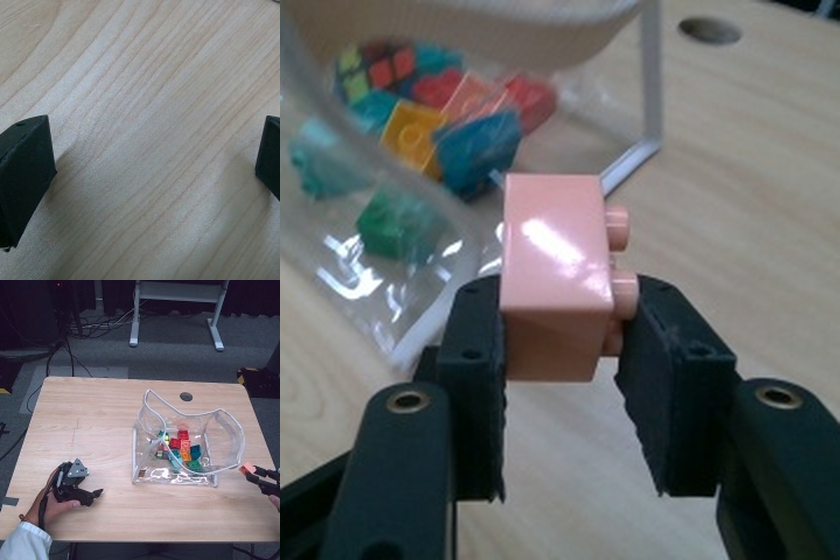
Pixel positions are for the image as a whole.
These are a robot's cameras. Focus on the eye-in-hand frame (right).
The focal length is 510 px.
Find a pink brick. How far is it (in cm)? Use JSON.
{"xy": [558, 278], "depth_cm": 8.7}
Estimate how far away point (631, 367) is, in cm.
9.1
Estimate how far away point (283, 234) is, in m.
0.25
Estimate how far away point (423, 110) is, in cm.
26.5
